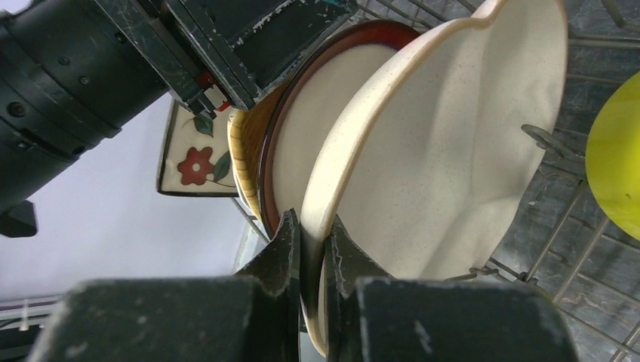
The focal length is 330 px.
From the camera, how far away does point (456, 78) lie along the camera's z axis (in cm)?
16.9

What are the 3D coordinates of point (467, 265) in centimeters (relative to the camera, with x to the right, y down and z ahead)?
(10.9, 6.2, 23.8)

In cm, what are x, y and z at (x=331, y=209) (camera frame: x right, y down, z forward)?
(0.4, 0.9, 10.9)

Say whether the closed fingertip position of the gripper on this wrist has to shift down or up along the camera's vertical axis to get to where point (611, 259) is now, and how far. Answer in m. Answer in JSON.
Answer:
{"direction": "down", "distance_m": 0.042}

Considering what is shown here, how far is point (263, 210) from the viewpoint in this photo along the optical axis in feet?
0.714

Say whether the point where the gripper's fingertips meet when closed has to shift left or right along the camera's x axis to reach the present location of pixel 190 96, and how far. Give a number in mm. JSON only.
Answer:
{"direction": "left", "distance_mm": 54}

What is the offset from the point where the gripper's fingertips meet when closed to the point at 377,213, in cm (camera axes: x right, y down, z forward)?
(3.3, 0.0, 2.5)

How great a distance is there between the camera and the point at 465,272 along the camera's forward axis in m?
0.238

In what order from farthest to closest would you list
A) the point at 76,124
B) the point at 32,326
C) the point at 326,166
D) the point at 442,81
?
the point at 32,326, the point at 442,81, the point at 76,124, the point at 326,166

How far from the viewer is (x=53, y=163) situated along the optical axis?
0.481ft

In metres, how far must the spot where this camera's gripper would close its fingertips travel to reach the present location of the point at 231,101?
0.067

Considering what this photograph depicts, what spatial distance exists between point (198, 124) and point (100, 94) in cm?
17.1

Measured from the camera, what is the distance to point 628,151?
6.18 inches

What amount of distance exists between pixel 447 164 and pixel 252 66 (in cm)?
12.6

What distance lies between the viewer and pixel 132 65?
14.3cm

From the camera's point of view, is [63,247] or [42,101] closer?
[42,101]

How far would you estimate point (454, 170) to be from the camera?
0.664ft

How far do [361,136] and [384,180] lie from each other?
6.7 cm

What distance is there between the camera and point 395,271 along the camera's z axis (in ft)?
0.629

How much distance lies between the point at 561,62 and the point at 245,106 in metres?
0.191

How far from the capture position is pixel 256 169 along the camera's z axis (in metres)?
0.220

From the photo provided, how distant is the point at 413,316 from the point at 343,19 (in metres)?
0.162

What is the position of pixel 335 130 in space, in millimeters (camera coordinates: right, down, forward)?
(6, -19, 122)

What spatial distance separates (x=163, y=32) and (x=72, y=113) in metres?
0.053

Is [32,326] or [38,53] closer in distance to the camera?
[38,53]

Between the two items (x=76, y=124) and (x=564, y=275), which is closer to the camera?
(x=76, y=124)

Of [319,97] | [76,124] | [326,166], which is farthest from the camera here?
[319,97]
